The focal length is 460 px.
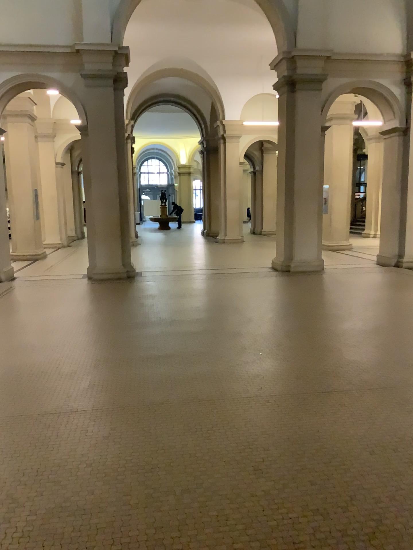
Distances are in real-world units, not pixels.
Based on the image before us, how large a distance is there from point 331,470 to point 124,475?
1185 mm

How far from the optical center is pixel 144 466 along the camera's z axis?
8.84 ft

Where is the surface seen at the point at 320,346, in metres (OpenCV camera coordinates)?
(1.19, 0.80, 4.74)

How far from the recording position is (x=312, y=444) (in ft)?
9.55

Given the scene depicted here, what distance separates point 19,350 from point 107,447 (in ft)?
7.44

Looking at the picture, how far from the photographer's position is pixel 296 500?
2.38 metres

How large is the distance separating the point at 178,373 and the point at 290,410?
1.15m

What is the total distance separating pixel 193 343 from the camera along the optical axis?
488 centimetres

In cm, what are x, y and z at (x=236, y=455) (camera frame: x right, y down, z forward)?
(19, 115, 281)

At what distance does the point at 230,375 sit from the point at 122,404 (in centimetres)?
102

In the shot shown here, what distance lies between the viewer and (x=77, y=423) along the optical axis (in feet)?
10.6

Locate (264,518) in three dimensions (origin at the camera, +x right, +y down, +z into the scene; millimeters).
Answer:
(291, 1231, 2256)

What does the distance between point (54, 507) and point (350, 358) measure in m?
3.00

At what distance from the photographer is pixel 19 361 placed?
4.45 meters

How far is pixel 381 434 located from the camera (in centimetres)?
302

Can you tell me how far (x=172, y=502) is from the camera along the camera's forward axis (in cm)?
237

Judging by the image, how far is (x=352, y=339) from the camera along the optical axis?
4871 mm
